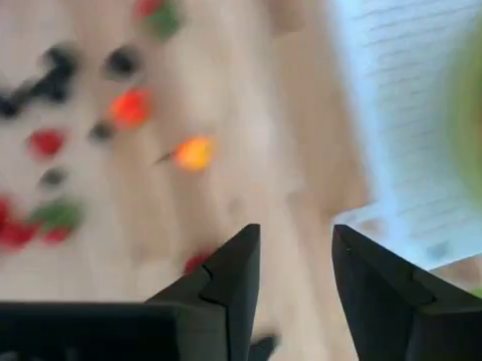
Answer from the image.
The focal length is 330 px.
The dark berry near (122, 61) has a width of one inch.
